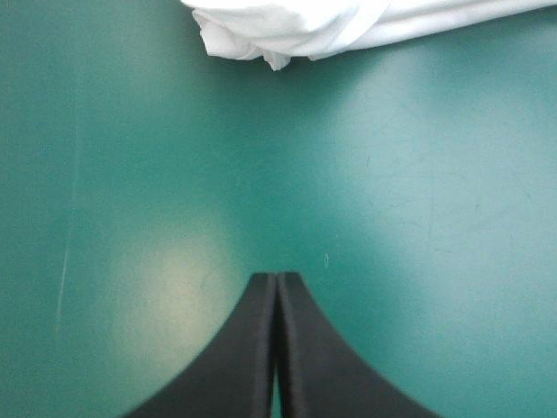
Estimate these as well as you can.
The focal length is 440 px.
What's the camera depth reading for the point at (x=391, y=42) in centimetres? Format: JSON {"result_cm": 29.1}
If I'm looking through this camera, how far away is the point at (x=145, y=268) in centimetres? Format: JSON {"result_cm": 30.8}
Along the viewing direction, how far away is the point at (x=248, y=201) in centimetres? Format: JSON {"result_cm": 29.9}
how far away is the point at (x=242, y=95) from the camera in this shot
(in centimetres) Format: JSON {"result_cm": 30.7}
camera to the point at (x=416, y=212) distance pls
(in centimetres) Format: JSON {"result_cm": 27.8}
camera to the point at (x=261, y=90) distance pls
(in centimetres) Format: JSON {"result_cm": 30.3}
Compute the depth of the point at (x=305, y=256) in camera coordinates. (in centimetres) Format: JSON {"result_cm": 28.9}
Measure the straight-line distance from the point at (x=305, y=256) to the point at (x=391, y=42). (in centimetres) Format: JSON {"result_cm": 15.1}
